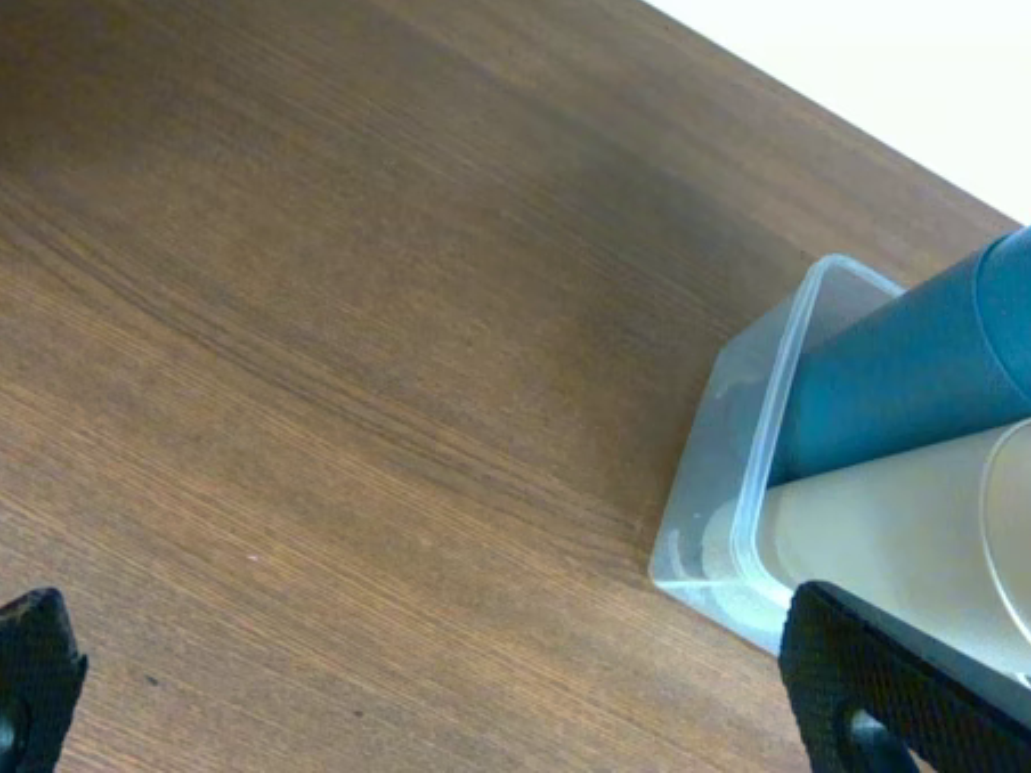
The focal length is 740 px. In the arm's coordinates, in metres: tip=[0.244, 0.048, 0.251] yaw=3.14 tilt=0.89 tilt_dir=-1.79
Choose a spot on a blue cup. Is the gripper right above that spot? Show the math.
Blue cup: pixel (1020, 338)
Going straight down, the gripper lands at: (276, 662)
Error right in the image: about 0.242 m
Error up in the image: about 0.108 m
Image right, in the arm's axes = (cos(yaw), sin(yaw)) = (cos(3.14), sin(3.14)) = (-1.000, 0.002)
Image up, in the arm's axes = (-sin(yaw), cos(yaw)) = (-0.002, -1.000)
Move = error right * image right + error up * image up = 0.242 * (-1.000, 0.002) + 0.108 * (-0.002, -1.000) = (-0.242, -0.108) m
Target = tip + move = (0.244, 0.048) + (-0.242, -0.108) = (0.002, -0.060) m
Distance to move = sqrt((-0.242)^2 + (-0.108)^2) = 0.265 m
Lined up (within 0.02 m)? 0.265 >= 0.02, so no
